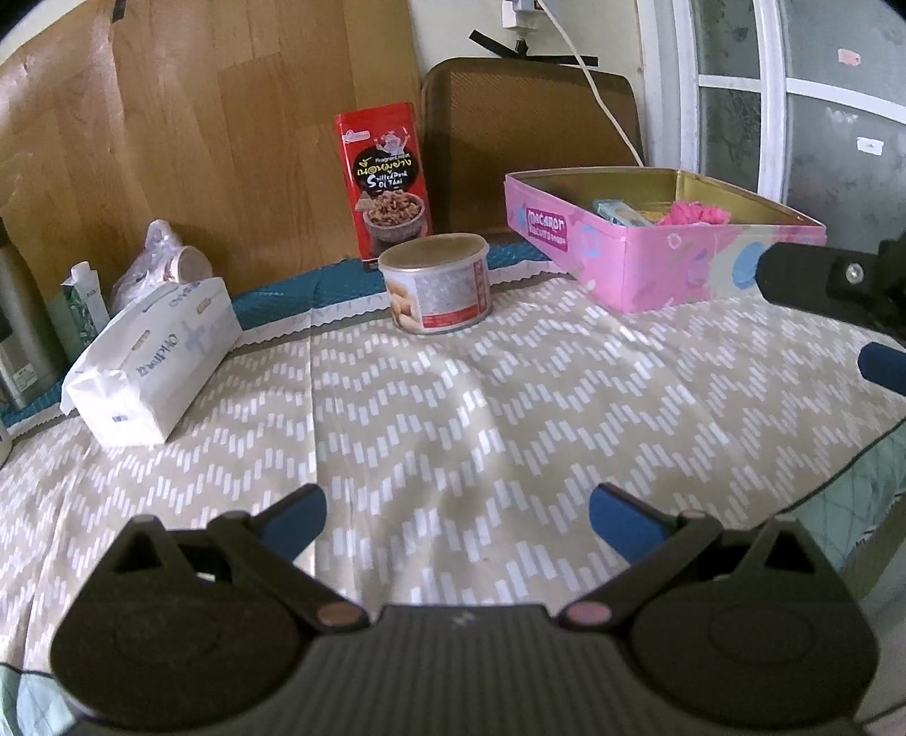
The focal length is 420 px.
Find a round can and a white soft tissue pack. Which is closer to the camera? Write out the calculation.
Round can: pixel (435, 290), depth ≈ 29.4 cm
White soft tissue pack: pixel (153, 362), depth ≈ 22.9 cm
Compare the depths: 22.9 < 29.4
Answer: white soft tissue pack
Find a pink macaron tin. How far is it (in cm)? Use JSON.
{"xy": [640, 272], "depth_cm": 29.2}
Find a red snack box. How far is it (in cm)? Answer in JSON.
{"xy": [385, 181], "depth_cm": 41.6}
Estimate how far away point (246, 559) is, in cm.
6.9
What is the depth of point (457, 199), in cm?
55.5
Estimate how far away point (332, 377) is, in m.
0.281
